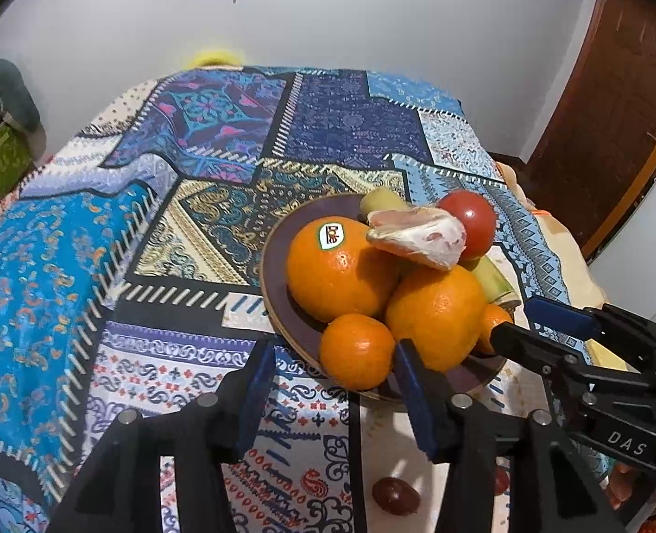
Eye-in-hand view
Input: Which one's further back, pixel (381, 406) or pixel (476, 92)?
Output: pixel (476, 92)
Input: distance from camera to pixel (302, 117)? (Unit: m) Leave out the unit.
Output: 0.355
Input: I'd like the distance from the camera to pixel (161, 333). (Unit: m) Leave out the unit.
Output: 0.152
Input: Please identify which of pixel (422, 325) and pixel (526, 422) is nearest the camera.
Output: pixel (526, 422)
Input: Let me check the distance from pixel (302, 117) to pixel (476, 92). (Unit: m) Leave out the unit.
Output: 1.466
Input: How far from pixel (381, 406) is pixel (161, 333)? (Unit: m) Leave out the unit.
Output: 0.142
